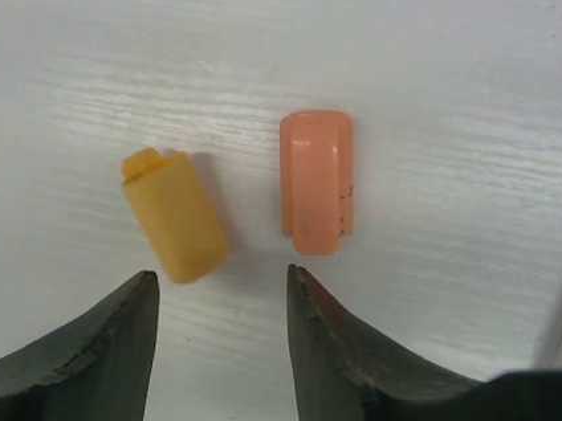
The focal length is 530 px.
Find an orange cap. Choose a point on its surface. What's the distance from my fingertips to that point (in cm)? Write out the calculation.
Where the fingertips would meet: pixel (221, 280), depth ≈ 14.9 cm
Orange cap: pixel (318, 137), depth ≈ 16.1 cm
Ahead = object depth - fingertip depth = 16.1 - 14.9 = 1.2 cm
Right of the fingertips ≈ 2.9 cm
Down from the fingertips ≈ -4.2 cm
Total distance = √(ahead² + right² + down²) = √(1.2² + 2.9² + (-4.2)²) = 5.2 cm
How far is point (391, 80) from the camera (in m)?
0.168
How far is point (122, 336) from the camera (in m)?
0.103
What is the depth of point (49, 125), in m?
0.192
